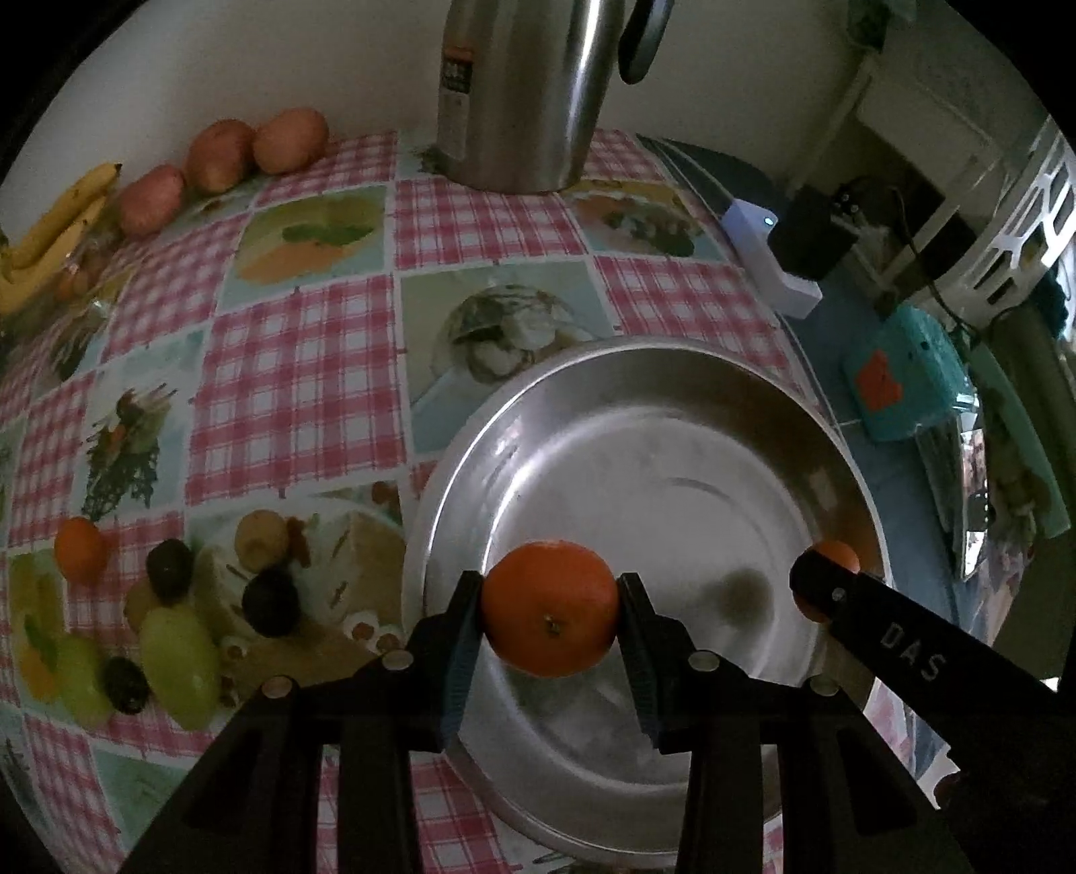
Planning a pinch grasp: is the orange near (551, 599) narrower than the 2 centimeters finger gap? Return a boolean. false
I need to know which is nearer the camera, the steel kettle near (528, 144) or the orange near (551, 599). orange
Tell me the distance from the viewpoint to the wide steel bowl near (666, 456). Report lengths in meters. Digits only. 0.200
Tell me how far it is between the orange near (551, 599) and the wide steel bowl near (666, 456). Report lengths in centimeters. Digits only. 12.5
